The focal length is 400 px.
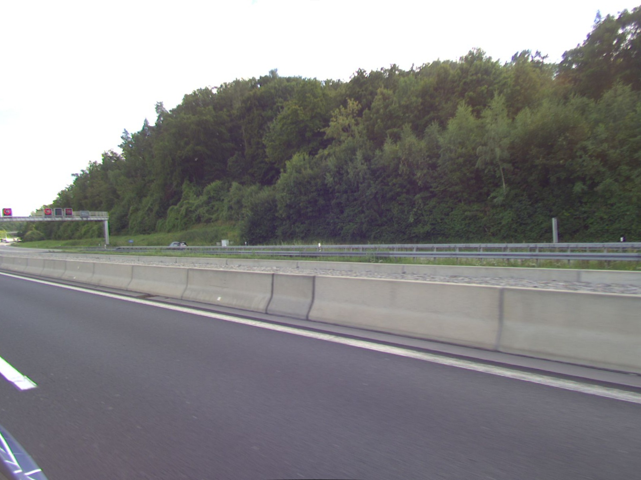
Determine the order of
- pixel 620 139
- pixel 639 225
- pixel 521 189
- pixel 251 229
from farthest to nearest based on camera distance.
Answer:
pixel 251 229
pixel 521 189
pixel 620 139
pixel 639 225

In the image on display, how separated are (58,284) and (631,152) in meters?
39.1

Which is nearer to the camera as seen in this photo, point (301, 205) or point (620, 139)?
point (620, 139)

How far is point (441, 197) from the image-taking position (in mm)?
40905

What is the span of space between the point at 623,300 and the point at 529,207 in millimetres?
34056

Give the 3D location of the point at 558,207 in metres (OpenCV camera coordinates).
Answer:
(20.43, -2.75, 34.42)

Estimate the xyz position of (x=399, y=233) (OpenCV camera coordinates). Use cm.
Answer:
(883, -70, 4459)

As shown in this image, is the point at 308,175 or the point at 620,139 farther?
the point at 308,175

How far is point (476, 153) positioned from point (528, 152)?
4.30 metres

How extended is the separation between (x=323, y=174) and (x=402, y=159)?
442 inches

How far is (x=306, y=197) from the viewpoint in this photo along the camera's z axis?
173ft

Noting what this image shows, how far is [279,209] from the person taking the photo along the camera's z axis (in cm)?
5554

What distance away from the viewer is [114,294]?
12472mm

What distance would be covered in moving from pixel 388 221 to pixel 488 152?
1331 centimetres

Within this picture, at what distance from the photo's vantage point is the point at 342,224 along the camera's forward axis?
1914 inches

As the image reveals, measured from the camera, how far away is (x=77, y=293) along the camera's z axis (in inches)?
505

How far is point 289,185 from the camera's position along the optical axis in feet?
172

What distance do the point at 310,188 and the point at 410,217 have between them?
574 inches

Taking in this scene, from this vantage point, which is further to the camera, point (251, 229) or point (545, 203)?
point (251, 229)

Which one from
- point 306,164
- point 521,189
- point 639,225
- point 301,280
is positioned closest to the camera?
point 301,280

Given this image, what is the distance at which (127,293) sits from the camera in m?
12.7

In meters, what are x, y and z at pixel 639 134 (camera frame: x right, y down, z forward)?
(24.90, -8.05, 31.38)

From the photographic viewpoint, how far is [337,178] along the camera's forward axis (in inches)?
1916
